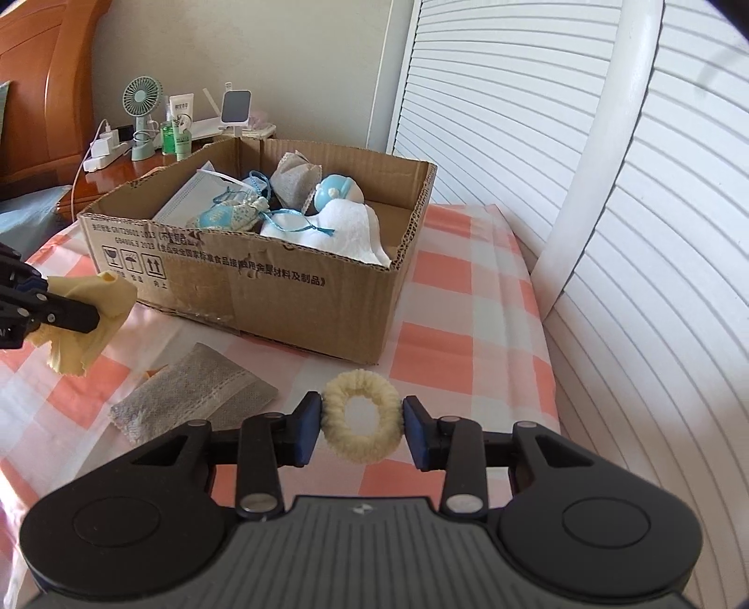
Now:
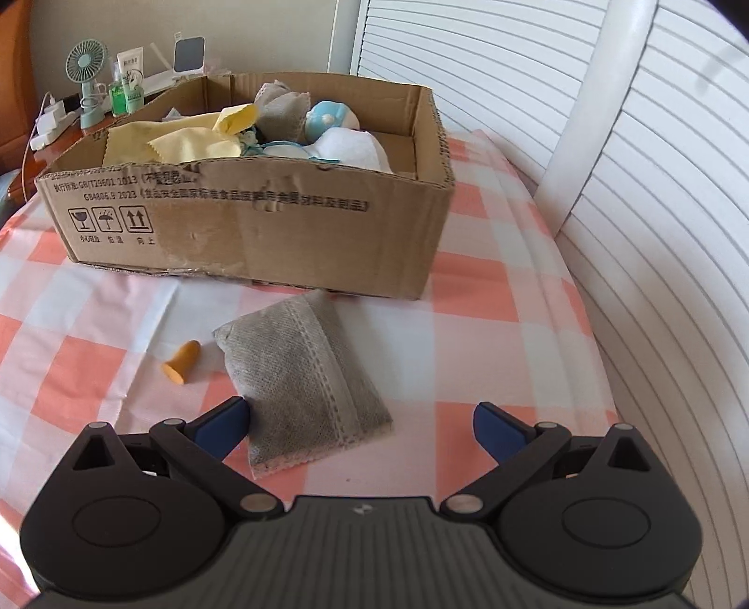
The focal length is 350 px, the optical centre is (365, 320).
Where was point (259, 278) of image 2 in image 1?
[245, 329]
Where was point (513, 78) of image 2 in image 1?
[525, 153]
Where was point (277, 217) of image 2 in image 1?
[256, 283]
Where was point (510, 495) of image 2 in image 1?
on the gripper
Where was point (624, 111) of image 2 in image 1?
[617, 186]
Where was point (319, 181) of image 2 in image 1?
[286, 258]
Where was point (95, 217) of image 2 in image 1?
[122, 257]
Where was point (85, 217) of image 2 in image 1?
[115, 255]
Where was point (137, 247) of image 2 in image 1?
[153, 288]
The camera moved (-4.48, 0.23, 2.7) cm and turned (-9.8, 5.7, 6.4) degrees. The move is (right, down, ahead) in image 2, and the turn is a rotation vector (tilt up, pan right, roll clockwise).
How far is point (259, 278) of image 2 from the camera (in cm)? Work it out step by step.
Match in image 1: (245, 329)
Lens distortion: small
Without the rotation = (245, 329) rotated by (9.8, -5.7, -6.4) degrees = (202, 284)
Shift in x = 202 - 259 = -57 px
Pixels from centre = 202 - 365 = -163 px
Depth = (focal length × move right - pixels from centre × move ahead) / shift = (350 × (-4.48) - (-163) × 2.7) / (-57) = (-1568 - (-440.1)) / (-57) = -1127.9 / (-57) = 19.8 cm
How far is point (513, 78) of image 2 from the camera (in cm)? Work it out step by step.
Match in image 1: (525, 153)
Lens distortion: too large to triangulate
Depth ≈ 34.8 cm
